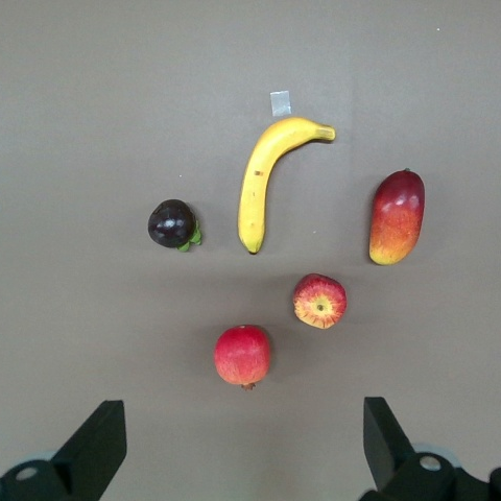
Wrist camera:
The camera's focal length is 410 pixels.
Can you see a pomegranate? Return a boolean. True
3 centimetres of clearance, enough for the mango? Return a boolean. False
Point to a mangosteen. column 172, row 223
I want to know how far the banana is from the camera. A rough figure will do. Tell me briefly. The camera sees the banana at a depth of 51 centimetres.
